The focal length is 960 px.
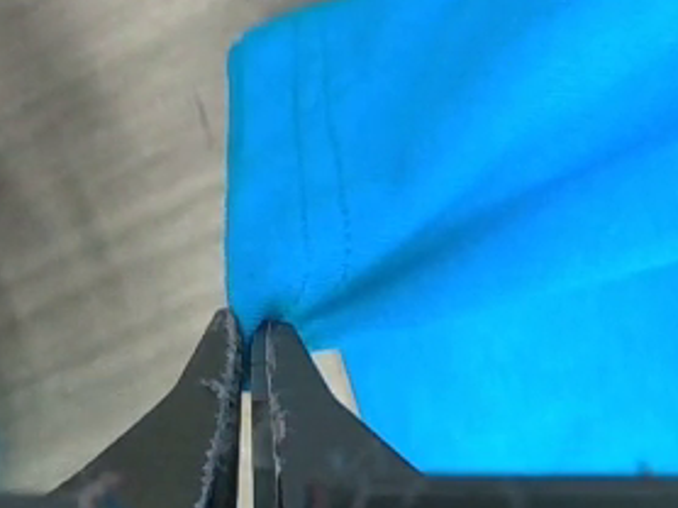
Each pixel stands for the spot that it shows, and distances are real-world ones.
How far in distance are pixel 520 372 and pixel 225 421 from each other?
0.494 ft

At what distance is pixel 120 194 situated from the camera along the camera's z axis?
263 mm

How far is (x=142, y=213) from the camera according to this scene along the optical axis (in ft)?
0.861

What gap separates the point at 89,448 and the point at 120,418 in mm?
14

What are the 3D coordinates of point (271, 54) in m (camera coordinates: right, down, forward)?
(-0.016, -0.048, 0.229)

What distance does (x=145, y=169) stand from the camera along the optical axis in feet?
0.854

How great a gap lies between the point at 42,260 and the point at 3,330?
1.02 inches

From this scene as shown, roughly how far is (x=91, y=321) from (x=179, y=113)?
0.066 meters

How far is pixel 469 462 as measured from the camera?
0.803 ft

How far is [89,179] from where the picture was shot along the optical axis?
0.264m

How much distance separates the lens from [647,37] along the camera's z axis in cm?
19.9

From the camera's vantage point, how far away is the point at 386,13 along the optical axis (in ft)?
0.742

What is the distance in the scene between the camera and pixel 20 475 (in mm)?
285

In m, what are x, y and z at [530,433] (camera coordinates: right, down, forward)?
(0.047, 0.044, 0.243)

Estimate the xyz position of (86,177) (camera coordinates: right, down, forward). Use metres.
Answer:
(-0.071, -0.021, 0.264)

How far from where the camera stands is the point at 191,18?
250 millimetres

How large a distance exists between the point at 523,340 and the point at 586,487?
0.679 feet
